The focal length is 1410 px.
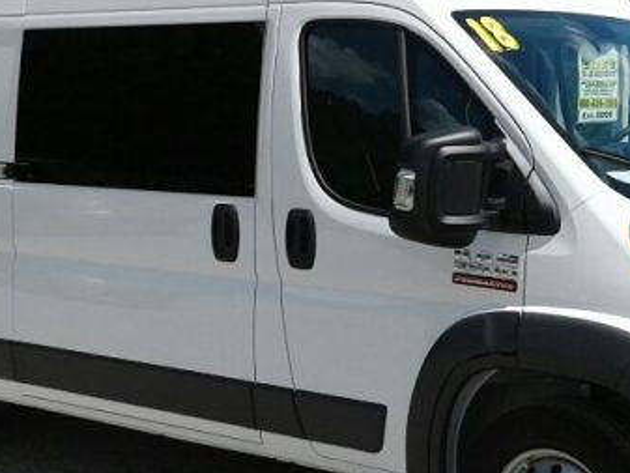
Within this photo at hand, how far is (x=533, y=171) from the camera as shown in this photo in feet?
15.2

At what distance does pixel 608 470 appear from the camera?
14.7 ft

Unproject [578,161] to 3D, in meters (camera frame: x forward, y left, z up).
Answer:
(4.61, -0.87, 0.25)

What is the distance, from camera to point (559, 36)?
5.20m

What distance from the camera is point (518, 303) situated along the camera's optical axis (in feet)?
15.2

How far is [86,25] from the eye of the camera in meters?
5.97

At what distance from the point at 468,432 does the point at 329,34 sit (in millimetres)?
1530

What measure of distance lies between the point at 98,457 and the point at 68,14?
2.27 m

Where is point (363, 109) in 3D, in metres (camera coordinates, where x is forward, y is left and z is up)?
(5.08, -0.18, 0.46)

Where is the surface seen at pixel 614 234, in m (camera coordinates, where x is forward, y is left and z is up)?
(4.47, -0.95, 0.01)

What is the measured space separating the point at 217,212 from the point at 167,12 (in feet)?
2.90

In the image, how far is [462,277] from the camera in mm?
4755

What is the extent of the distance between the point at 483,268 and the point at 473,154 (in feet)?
1.39

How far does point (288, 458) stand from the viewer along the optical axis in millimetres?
5396

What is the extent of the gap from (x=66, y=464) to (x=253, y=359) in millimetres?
1934

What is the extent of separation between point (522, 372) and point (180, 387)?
1.52 m

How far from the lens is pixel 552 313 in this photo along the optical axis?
4571 millimetres

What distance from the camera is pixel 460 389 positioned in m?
4.83
